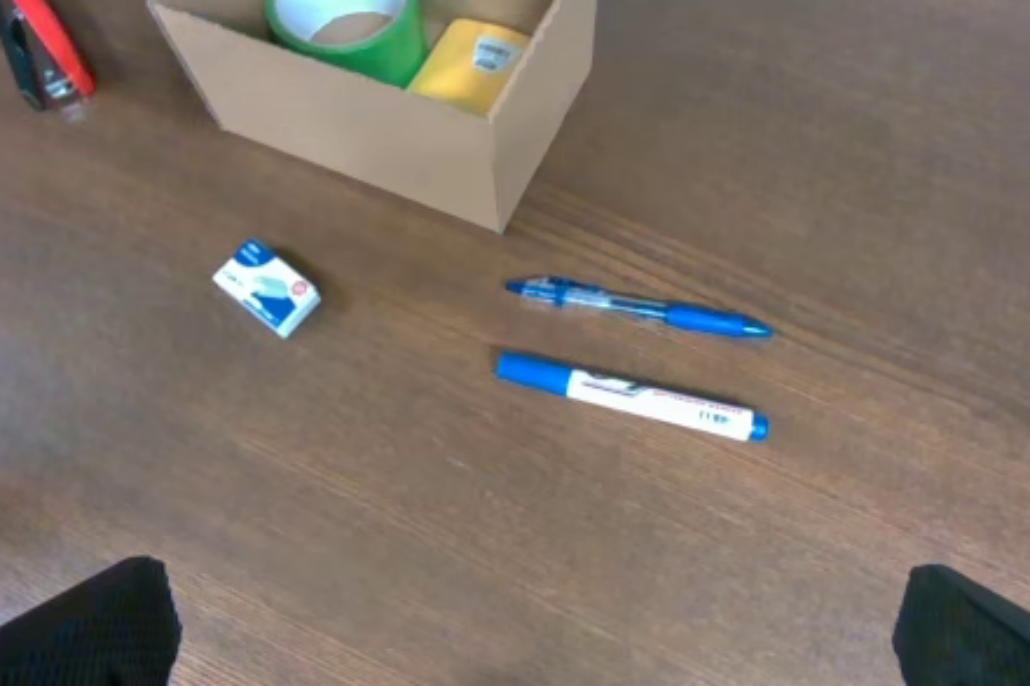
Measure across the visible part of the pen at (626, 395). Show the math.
True size ≈ 14.0 cm
Endpoints: (497, 363), (767, 430)
Size in the image = √((767 − 497)² + (430 − 363)²) = 278 px
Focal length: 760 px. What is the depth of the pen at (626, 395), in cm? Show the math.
Depth = focal length × true size / size in the image = 760 × 14.0 / 278 = 38.3 cm
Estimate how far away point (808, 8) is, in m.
0.507
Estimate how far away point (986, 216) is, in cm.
43.9
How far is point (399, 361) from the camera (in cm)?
40.7
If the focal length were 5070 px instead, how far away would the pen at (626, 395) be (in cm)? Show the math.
Depth = focal length × true size / size in the image = 5070 × 14.0 / 278 = 255.3 cm
